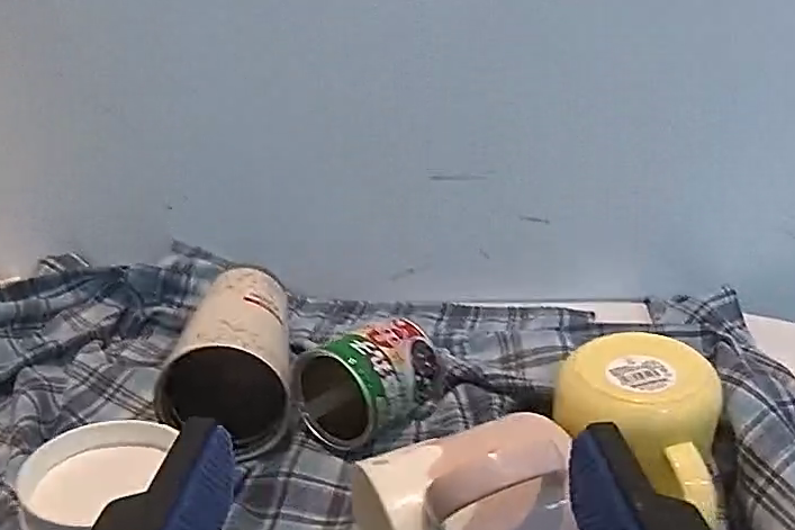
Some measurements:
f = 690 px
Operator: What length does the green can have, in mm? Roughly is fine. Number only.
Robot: 96
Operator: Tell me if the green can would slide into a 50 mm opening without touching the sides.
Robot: No
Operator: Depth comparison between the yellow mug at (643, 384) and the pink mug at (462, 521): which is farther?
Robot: yellow mug
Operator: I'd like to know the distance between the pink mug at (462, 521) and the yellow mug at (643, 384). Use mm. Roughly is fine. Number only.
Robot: 111
